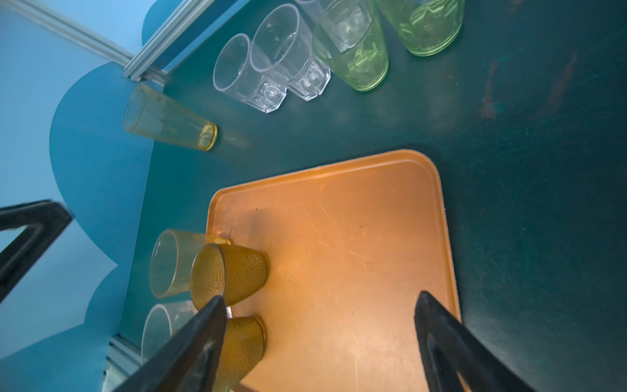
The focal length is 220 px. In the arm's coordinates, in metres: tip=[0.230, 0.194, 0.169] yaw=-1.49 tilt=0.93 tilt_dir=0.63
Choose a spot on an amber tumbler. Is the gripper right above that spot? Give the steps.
Amber tumbler: pixel (229, 270)
Going straight down, the gripper lands at: (402, 273)
Error right in the picture ≈ -0.171 m
Error up in the picture ≈ 0.001 m
Picture right, in the arm's axes = (cos(yaw), sin(yaw)) = (cos(-1.49), sin(-1.49)) = (0.081, -0.997)
Picture up, in the arm's axes = (-sin(yaw), cos(yaw)) = (0.997, 0.081)
Move = error right · picture right + error up · picture up = -0.171 · (0.081, -0.997) + 0.001 · (0.997, 0.081) = (-0.013, 0.171) m
New position = tip + move = (0.230, 0.194) + (-0.013, 0.171) = (0.217, 0.365) m
Distance to move = √((-0.013)² + 0.171²) = 0.171 m
Lined up (within 0.02 m)? 0.171 ≥ 0.02, so no
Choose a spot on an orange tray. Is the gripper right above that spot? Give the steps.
Orange tray: pixel (347, 223)
Going straight down, the gripper lands at: (402, 273)
Error right in the picture ≈ -0.056 m
Error up in the picture ≈ 0.050 m
Picture right, in the arm's axes = (cos(yaw), sin(yaw)) = (cos(-1.49), sin(-1.49)) = (0.081, -0.997)
Picture up, in the arm's axes = (-sin(yaw), cos(yaw)) = (0.997, 0.081)
Move = error right · picture right + error up · picture up = -0.056 · (0.081, -0.997) + 0.050 · (0.997, 0.081) = (0.045, 0.060) m
New position = tip + move = (0.230, 0.194) + (0.045, 0.060) = (0.275, 0.254) m
Distance to move = √(0.045² + 0.060²) = 0.075 m
Lined up (within 0.02 m)? 0.075 ≥ 0.02, so no
